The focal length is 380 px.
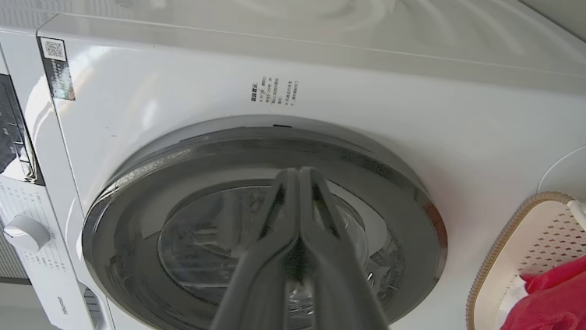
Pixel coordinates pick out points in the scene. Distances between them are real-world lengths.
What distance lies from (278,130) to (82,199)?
0.291 metres

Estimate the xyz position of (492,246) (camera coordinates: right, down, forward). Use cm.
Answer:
(29.6, 12.1, 57.6)

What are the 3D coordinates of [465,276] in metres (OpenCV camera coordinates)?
(0.273, 0.178, 0.619)

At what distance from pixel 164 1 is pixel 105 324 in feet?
1.913

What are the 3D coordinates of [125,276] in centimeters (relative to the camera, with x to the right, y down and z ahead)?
(-24.1, 15.9, 54.2)

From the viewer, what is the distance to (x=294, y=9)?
0.519m

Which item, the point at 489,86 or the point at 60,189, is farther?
the point at 60,189

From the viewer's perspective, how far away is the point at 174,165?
1.365 ft

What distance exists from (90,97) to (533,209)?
56.4 centimetres

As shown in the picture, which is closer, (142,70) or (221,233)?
(142,70)

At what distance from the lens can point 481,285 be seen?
23.79 inches

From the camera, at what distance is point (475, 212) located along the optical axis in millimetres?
532

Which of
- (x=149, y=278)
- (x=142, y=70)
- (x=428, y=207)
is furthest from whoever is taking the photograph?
(x=149, y=278)

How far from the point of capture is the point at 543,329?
1.448ft

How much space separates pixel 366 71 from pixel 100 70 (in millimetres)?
278

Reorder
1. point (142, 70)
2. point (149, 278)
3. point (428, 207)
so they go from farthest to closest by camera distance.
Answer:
1. point (149, 278)
2. point (428, 207)
3. point (142, 70)

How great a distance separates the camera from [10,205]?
0.507 metres

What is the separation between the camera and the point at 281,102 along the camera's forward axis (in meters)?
0.419

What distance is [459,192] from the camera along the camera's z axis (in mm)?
507

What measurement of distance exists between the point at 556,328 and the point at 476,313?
0.191 meters

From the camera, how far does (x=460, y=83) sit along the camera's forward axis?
411 mm

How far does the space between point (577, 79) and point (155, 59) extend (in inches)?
19.19

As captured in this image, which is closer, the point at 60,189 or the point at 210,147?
the point at 210,147
